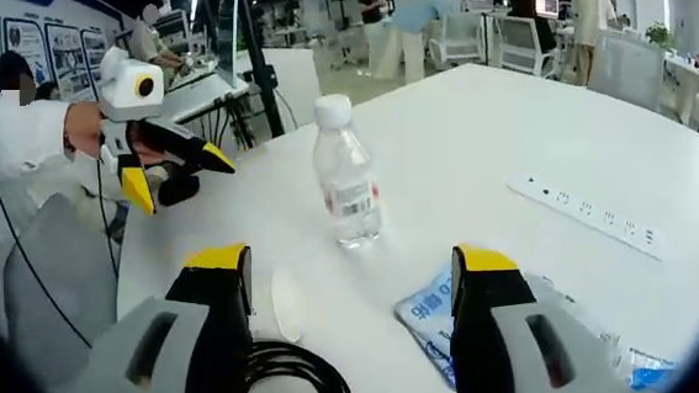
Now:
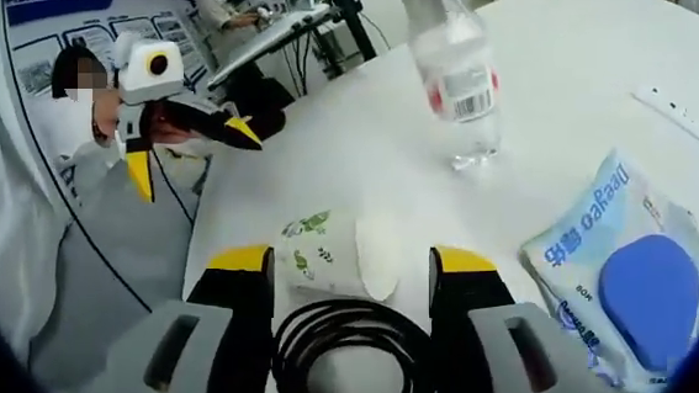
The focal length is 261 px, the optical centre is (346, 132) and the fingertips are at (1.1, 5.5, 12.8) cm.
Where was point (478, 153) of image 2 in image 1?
[362, 237]
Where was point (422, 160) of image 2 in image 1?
[317, 239]
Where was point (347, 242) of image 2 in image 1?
[265, 301]
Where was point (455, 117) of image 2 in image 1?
[342, 215]
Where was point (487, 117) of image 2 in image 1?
[368, 215]
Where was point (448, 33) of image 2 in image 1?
[342, 158]
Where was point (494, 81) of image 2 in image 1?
[375, 191]
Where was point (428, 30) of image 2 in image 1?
[328, 152]
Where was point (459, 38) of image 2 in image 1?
[350, 163]
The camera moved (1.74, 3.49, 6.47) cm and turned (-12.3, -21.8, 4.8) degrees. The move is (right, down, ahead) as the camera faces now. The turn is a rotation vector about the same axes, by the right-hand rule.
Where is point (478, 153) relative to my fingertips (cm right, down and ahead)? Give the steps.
In image 1: (362, 237)
Lens distortion: too large to triangulate
Depth by eye ≈ 19.4 cm
Right of the camera ≈ 10.9 cm
Down from the camera ≈ 1.8 cm
From the fingertips = (right, down, depth) - fingertips = (10.9, 1.8, 19.4) - (1.1, 5.5, 12.8) = (9.8, -3.7, 6.6) cm
Between the fingers? no
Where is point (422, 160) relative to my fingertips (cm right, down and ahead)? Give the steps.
In image 1: (317, 239)
Lens distortion: too large to triangulate
Depth by eye ≈ 25.0 cm
Right of the camera ≈ 7.5 cm
Down from the camera ≈ 2.8 cm
From the fingertips = (right, down, depth) - fingertips = (7.5, 2.8, 25.0) - (1.1, 5.5, 12.8) = (6.4, -2.7, 12.2) cm
Between the fingers? no
